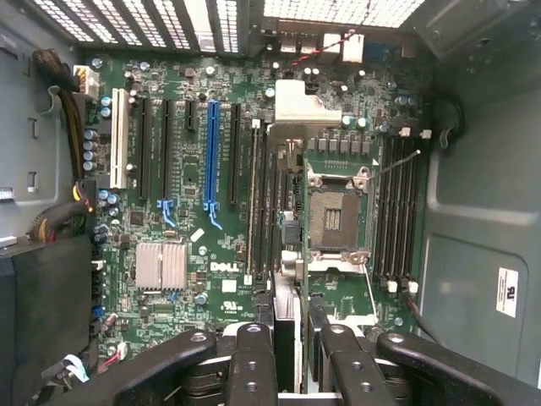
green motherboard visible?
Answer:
Yes.
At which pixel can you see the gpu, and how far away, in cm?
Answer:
No gpu in view.
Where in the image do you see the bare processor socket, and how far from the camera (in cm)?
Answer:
331,218, 31.6cm
